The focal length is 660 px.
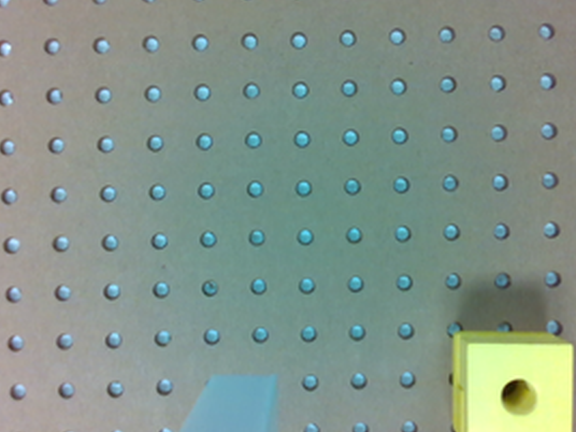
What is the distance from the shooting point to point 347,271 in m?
0.344

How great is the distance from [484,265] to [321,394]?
0.357 ft

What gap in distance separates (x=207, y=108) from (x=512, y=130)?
0.159 m

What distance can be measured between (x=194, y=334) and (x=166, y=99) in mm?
123

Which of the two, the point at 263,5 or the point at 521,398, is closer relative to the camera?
the point at 521,398

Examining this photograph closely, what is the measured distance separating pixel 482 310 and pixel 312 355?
3.61 inches

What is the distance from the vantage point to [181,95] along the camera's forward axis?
0.346 m

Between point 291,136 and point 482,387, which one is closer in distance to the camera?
point 482,387

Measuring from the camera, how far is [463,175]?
1.118ft

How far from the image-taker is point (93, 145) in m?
0.348

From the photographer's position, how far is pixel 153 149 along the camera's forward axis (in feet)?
1.142

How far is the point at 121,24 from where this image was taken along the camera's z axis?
0.347 meters

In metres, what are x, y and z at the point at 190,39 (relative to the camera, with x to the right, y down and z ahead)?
(-0.051, -0.091, 0.346)

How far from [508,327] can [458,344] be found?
3.1 centimetres

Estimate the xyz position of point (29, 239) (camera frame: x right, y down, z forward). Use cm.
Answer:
(-13.5, 1.2, 35.0)

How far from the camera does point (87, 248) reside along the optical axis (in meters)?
0.349

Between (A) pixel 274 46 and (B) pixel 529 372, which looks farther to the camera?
(A) pixel 274 46

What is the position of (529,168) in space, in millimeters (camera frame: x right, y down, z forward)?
(125, -24, 340)

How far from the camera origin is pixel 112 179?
34.8 centimetres

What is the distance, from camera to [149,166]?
34.7cm

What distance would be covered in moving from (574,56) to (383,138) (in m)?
0.106
